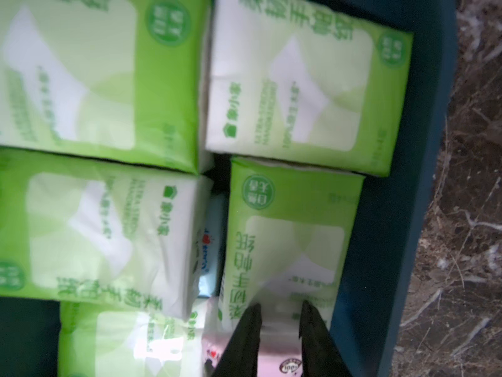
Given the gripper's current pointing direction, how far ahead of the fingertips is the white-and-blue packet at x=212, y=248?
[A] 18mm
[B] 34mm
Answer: [A]
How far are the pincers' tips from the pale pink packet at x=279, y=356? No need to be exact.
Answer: 18mm.
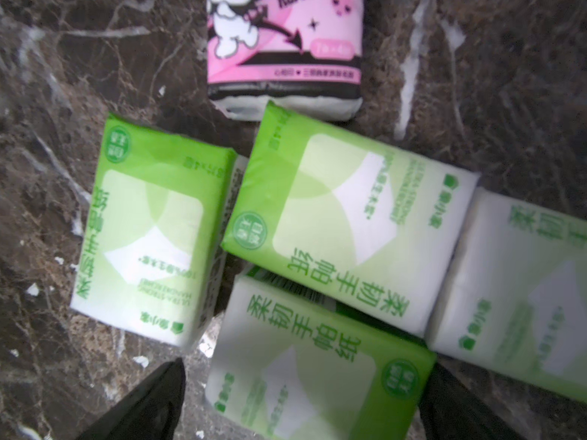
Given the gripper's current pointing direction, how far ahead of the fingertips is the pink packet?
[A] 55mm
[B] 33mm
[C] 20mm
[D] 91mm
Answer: [B]
